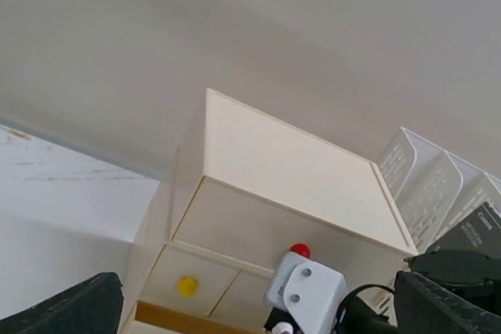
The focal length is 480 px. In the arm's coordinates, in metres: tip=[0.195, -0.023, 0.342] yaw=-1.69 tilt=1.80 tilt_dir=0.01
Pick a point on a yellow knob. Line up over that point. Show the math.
Yellow knob: pixel (187, 284)
Spot straight below the gripper: below the image
Error right in the image ≈ 0.032 m
Error up in the image ≈ 0.224 m
Image right, in the arm's axes = (cos(yaw), sin(yaw)) = (cos(-1.69), sin(-1.69)) = (-0.119, -0.993)
Image up, in the arm's axes = (-sin(yaw), cos(yaw)) = (0.993, -0.119)
Move = error right × image right + error up × image up = 0.032 × (-0.119, -0.993) + 0.224 × (0.993, -0.119) = (0.219, -0.058) m
New position = tip + move = (0.195, -0.023) + (0.219, -0.058) = (0.414, -0.081) m
Length of the move = √(0.219² + (-0.058)²) = 0.227 m
Already lined up (within 0.02 m)? 0.227 ≥ 0.02, so no
